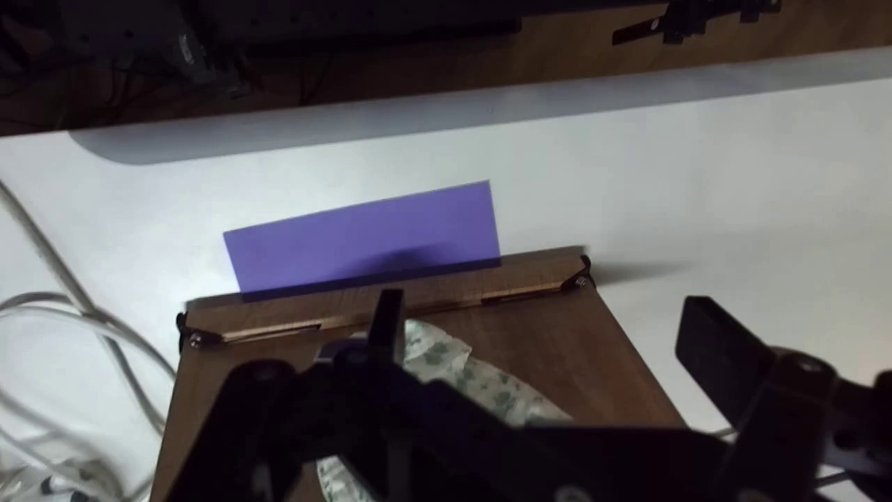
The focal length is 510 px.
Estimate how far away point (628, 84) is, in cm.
51.6
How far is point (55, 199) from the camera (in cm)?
42.4
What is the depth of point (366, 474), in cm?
11.0
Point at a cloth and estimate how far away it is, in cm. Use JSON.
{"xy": [437, 353], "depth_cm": 41.6}
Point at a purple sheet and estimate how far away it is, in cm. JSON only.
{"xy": [419, 232], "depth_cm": 50.4}
